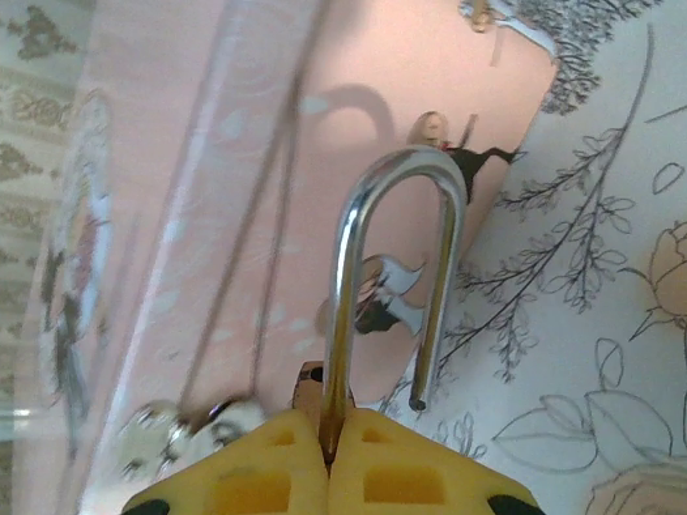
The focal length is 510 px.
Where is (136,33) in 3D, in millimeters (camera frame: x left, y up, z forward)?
(60, 65, 144)

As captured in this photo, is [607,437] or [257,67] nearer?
[257,67]

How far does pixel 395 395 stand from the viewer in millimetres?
161

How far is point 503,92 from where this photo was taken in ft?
0.404

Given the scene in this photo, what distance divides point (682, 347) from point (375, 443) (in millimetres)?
66

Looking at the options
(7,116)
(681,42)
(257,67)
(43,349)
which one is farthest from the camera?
(7,116)

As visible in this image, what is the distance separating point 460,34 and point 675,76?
0.151ft

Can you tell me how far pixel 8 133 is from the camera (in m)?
0.459

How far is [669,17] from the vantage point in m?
0.111

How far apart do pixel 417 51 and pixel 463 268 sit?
64mm

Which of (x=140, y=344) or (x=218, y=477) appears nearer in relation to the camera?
(x=218, y=477)

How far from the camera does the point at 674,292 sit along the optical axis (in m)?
0.104

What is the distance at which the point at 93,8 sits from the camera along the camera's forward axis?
40.2cm

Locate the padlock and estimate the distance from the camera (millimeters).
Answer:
(350, 275), 78 millimeters

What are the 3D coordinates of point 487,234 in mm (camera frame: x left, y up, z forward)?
(-39, 6, 142)

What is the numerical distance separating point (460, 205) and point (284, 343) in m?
0.054

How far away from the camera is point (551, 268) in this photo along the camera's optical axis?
0.411 feet

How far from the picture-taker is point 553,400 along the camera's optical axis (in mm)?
121
